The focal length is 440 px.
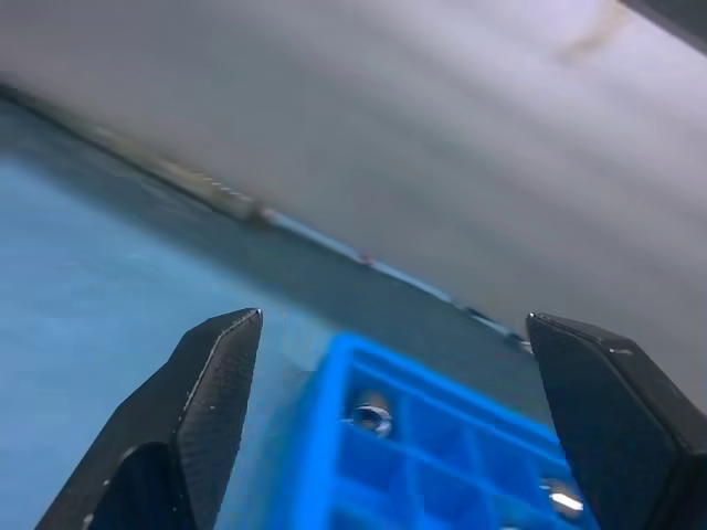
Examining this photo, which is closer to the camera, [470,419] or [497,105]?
[470,419]

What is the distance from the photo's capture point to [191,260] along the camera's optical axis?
41.5 centimetres

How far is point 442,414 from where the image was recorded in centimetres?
29.8

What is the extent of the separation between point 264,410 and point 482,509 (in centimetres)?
14.3

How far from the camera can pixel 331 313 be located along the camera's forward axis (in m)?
0.455

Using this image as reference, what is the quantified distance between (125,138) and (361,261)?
0.349m

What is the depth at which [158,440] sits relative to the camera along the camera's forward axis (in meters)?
0.060

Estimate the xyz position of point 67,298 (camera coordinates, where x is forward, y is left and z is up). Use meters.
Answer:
(0.287, 0.190, -0.018)

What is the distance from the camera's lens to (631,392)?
70 mm

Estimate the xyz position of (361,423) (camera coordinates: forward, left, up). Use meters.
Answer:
(0.274, -0.005, -0.096)

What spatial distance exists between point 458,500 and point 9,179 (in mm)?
453

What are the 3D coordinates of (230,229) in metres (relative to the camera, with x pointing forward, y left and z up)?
(0.528, 0.150, 0.051)

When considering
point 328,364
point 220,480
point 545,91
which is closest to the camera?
point 220,480

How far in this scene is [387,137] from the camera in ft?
1.815

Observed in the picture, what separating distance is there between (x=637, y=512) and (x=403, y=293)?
0.549 meters

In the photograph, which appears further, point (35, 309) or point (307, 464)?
point (35, 309)

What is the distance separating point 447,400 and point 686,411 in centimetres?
24.8

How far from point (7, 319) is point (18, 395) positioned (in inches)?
2.44

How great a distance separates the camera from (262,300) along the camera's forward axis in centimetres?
40.9

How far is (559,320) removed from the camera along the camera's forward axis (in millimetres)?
96

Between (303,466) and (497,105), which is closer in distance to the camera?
(303,466)

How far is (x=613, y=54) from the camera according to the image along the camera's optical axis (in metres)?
0.509

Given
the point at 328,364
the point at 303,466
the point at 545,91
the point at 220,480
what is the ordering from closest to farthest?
the point at 220,480 < the point at 303,466 < the point at 328,364 < the point at 545,91
